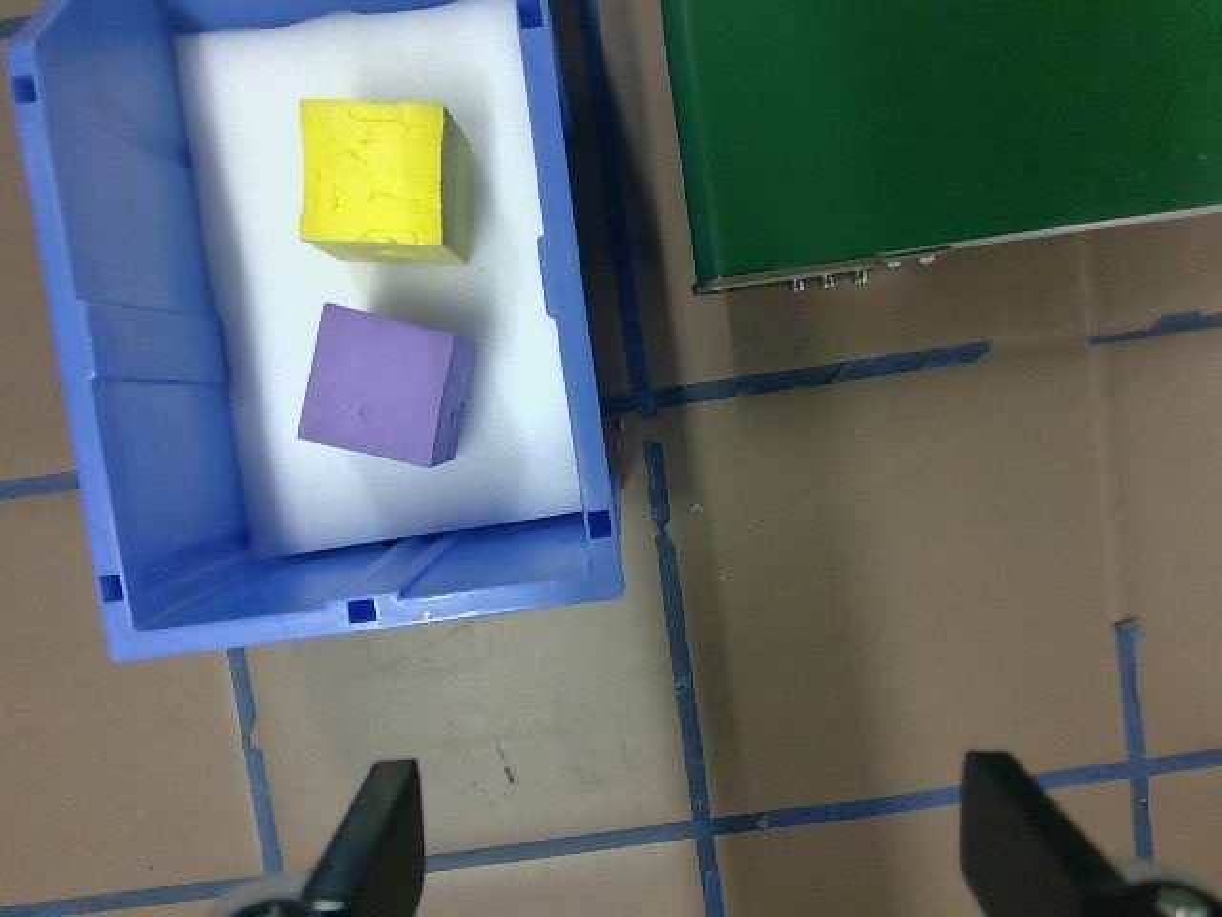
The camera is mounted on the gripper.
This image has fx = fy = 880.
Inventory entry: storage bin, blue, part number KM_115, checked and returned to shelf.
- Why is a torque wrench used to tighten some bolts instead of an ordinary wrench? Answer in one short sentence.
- It lets you tighten a bolt to a set torque, so it is neither too loose nor too tight.
- Is the yellow block @ <379, 178> more than 5 cm wide, edge to edge? Return a boolean.
- true
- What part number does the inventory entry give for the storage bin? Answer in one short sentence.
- The part number is KM_115.
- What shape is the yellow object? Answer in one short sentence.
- The yellow object is roughly a cube.
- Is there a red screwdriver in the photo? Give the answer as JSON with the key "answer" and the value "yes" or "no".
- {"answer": "no"}
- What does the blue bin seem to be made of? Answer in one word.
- Plastic
